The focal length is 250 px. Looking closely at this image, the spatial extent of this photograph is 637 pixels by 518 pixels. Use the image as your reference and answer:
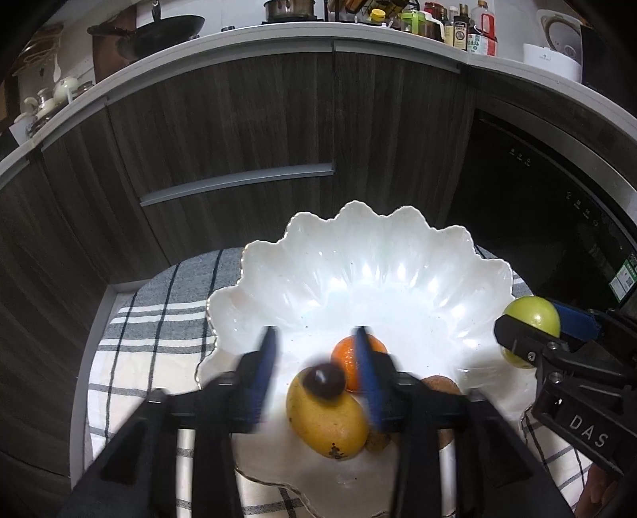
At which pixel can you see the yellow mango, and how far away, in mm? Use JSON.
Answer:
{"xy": [327, 422], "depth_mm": 139}

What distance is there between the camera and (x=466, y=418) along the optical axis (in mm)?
55

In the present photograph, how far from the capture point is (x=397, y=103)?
0.499 metres

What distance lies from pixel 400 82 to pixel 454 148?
0.906ft

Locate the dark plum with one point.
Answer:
(323,381)

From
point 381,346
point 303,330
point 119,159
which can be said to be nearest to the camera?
point 381,346

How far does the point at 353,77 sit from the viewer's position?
0.446 m

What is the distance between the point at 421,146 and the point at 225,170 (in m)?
0.556

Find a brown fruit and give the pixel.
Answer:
[440,387]

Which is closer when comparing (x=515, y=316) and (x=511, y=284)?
(x=515, y=316)

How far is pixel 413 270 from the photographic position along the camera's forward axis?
0.256 metres

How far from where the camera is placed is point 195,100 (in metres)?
0.427

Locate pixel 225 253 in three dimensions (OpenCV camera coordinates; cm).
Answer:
(-12.3, -2.4, 31.8)

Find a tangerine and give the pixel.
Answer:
(352, 361)

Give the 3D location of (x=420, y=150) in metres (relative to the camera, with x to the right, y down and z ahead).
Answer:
(0.305, -0.352, 0.609)

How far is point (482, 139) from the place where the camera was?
1.572 ft

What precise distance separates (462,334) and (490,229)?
51.1 centimetres

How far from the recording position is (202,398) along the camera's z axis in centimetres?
6.4

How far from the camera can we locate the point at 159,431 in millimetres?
47

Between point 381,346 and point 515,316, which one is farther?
point 381,346

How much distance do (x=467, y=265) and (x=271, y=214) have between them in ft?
1.933
